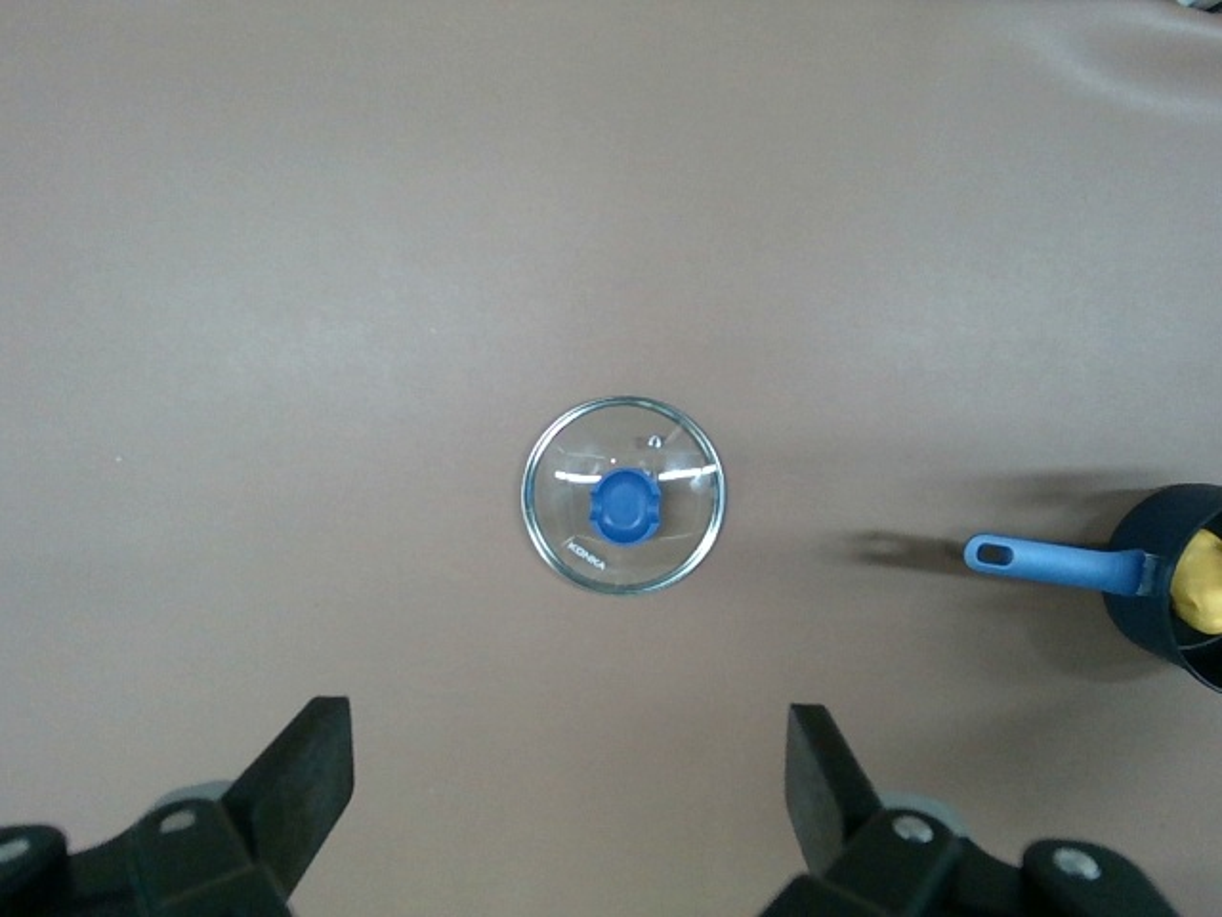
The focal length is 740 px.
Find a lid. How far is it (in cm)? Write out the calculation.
Location: (623, 497)
Opposite edges: (522, 495), (724, 495)
Apparent size = 724 - 522 = 202 px
True size ≈ 17.3 cm
Distance from the camera = focal length × true size / apparent size = 740 × 17.3 / 202 = 63.4 cm
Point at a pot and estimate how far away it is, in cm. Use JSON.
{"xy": [1161, 597], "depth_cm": 57.6}
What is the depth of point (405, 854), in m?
0.66
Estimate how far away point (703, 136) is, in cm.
60.6
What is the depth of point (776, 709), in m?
0.66
